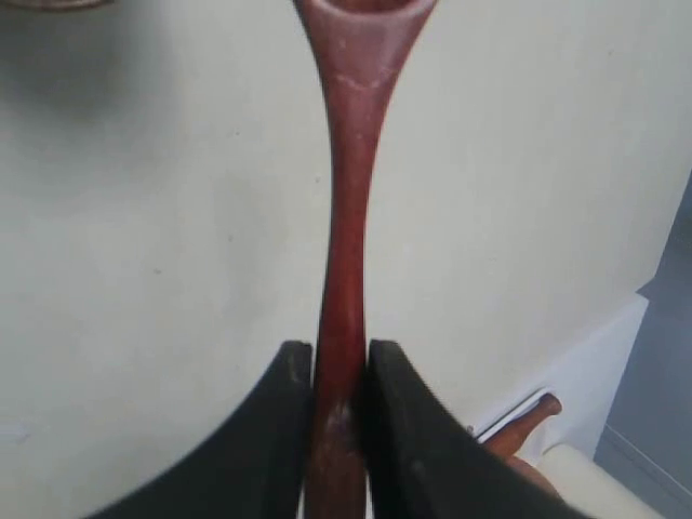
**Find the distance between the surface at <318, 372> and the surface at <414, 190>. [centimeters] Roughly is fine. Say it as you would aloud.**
Twenty-five centimetres.

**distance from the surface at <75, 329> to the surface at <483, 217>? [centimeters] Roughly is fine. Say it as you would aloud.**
Twenty-eight centimetres.

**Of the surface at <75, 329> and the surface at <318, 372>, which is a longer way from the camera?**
The surface at <75, 329>.

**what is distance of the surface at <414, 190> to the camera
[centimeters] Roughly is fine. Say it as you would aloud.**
Thirty-four centimetres.

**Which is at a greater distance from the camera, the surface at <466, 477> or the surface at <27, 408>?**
The surface at <27, 408>.

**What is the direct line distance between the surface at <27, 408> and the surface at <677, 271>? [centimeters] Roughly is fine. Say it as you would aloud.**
Ninety-seven centimetres.

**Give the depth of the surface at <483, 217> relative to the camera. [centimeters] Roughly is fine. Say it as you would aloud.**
Forty centimetres.

